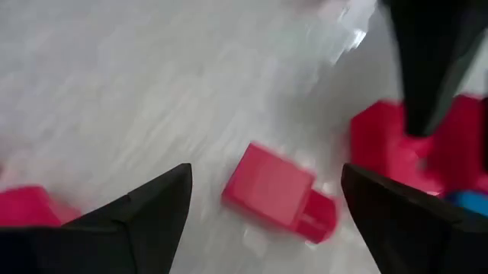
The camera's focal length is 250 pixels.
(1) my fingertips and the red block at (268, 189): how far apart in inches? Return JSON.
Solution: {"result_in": 0.7}
